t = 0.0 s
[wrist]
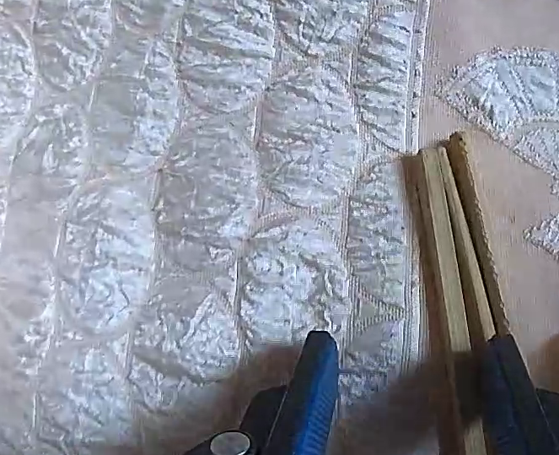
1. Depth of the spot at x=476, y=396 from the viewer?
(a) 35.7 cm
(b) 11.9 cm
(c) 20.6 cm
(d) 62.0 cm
b
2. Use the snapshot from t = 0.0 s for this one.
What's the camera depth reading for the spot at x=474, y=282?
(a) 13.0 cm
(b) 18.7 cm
a
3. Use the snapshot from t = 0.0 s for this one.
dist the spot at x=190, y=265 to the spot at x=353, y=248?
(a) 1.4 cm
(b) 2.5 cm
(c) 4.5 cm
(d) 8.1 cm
c
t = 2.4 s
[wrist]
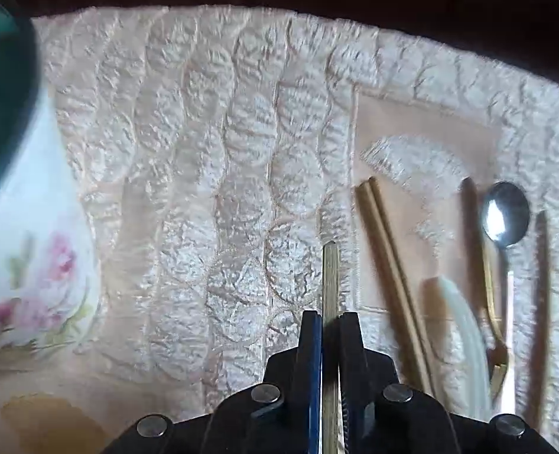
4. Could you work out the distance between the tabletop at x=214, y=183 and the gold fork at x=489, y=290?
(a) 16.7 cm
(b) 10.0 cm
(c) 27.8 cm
a
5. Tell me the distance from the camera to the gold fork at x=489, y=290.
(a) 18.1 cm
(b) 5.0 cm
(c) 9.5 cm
a
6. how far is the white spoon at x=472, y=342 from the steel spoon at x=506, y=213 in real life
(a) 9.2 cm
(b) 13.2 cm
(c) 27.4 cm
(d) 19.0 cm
a
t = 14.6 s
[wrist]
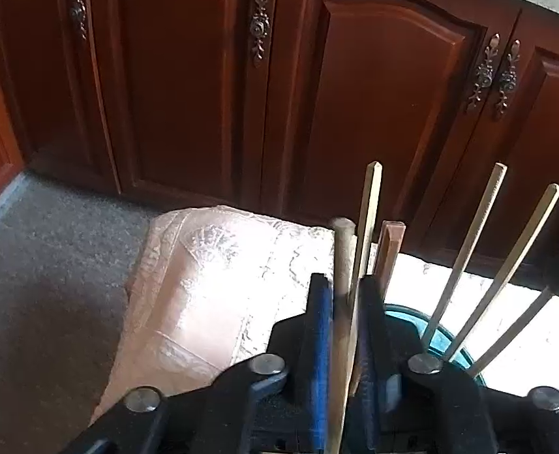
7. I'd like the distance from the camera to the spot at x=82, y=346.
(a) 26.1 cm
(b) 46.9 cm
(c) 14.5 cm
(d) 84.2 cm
d
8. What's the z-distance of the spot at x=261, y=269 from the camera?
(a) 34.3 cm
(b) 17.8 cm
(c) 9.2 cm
a
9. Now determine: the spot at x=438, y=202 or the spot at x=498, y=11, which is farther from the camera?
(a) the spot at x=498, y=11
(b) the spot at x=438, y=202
b
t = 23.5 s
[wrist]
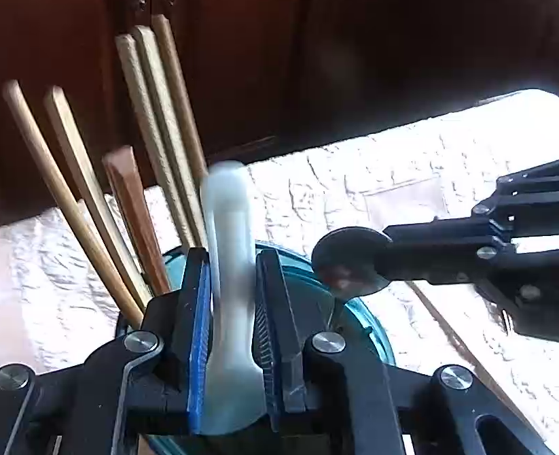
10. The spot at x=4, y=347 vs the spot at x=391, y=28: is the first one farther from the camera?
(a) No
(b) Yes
a
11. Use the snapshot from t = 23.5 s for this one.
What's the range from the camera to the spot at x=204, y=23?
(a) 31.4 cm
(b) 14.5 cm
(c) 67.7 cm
c
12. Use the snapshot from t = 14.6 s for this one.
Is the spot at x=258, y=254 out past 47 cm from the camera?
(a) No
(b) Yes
a
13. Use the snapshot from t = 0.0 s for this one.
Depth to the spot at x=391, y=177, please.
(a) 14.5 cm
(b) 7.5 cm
a
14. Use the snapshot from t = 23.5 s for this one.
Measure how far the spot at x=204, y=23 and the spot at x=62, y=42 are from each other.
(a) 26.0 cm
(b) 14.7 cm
a
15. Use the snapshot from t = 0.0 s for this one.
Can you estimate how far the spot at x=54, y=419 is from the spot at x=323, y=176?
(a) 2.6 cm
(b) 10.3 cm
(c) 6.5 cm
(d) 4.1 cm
b
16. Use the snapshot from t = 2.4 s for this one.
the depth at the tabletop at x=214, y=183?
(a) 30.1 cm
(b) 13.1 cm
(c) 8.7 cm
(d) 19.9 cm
d
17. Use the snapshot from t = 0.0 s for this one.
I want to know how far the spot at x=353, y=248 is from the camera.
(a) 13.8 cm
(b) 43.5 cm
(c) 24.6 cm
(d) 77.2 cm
a
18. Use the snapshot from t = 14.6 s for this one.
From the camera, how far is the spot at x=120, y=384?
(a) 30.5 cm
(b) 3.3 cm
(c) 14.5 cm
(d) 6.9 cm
a
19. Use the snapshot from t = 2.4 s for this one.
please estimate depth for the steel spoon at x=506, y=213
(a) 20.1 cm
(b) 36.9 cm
a
